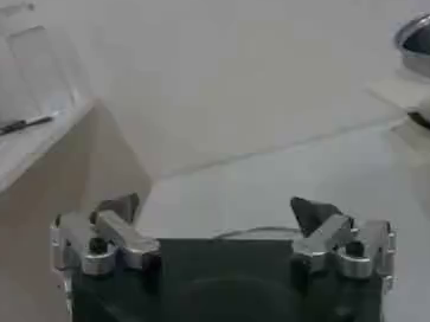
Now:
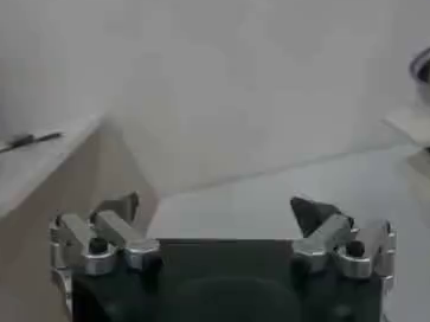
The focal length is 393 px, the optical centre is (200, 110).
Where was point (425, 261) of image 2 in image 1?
[413, 230]
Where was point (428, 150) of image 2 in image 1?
[412, 118]
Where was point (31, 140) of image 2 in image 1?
[23, 125]
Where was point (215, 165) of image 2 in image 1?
[207, 146]
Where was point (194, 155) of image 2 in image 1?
[187, 137]
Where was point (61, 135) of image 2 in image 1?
[52, 119]
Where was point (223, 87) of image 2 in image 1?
[213, 67]
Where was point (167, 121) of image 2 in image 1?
[159, 103]
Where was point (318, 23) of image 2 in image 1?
[307, 0]
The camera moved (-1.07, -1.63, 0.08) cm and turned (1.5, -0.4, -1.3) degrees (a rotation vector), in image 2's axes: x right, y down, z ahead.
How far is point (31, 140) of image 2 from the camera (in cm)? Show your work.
Same point in image 1: (23, 125)
Lens distortion: small
Corrected for the turn = (23, 125) rotated by (-1.5, 0.4, 1.3) degrees = (26, 131)
Parallax in y = 131 − 140 = -9 px, too small to triangulate
Depth ≈ 70.8 cm
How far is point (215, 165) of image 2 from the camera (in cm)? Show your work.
Same point in image 1: (207, 146)
Lens distortion: small
Corrected for the turn = (207, 146) rotated by (-1.5, 0.4, 1.3) degrees = (209, 157)
Parallax in y = 157 − 165 = -8 px, too small to triangulate
Depth ≈ 78.7 cm
